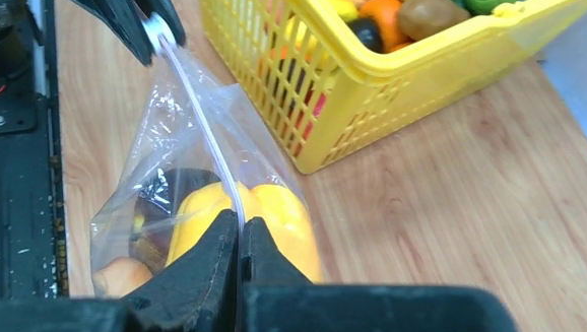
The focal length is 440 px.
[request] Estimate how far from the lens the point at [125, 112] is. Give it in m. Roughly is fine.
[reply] around 0.51 meters
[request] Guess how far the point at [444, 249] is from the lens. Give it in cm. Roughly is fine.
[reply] around 52 centimeters
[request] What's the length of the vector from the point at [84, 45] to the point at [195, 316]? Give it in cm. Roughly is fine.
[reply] around 57 centimeters
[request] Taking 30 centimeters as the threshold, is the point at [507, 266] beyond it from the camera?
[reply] yes
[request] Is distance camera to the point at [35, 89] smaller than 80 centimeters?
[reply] yes
